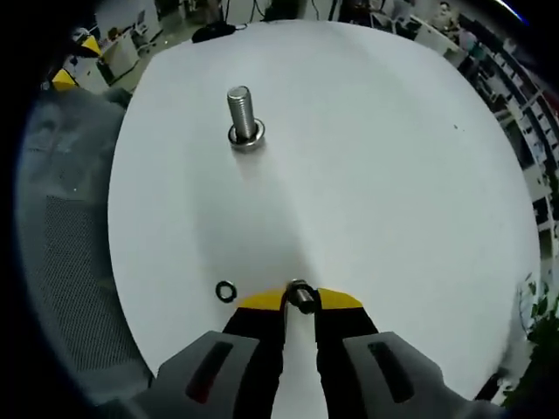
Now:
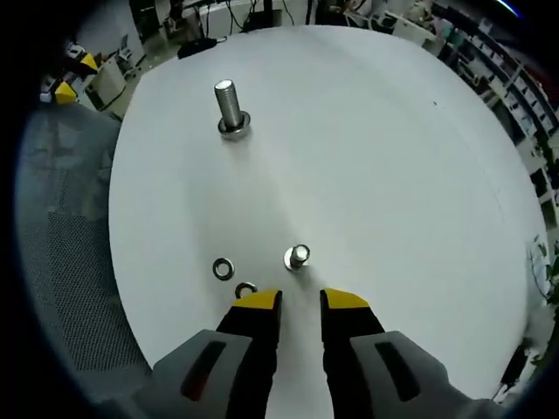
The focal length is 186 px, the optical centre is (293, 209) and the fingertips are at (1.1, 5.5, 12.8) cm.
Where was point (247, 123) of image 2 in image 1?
[261, 134]
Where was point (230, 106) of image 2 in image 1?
[243, 116]
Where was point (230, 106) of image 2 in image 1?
[243, 117]
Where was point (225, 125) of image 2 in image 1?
[237, 135]
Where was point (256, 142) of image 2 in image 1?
[269, 155]
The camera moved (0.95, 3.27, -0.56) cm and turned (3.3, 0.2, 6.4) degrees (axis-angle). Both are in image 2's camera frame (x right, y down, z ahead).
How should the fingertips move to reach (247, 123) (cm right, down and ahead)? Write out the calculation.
Same point in image 1: (261, 134)
Lens distortion: too large to triangulate
Depth ≈ 17.7 cm
Right of the camera ≈ -4.9 cm
Down from the camera ≈ -9.1 cm
From the fingertips = (right, down, depth) − fingertips = (-4.9, -9.1, 17.7) − (1.1, 5.5, 12.8) = (-6.0, -14.6, 4.9) cm
Between the fingers? no
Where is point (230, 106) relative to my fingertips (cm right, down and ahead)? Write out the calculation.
Same point in image 1: (243, 116)
Lens distortion: too large to triangulate
Depth ≈ 15.1 cm
Right of the camera ≈ -6.1 cm
Down from the camera ≈ -10.0 cm
From the fingertips = (right, down, depth) − fingertips = (-6.1, -10.0, 15.1) − (1.1, 5.5, 12.8) = (-7.2, -15.5, 2.3) cm
Between the fingers? no
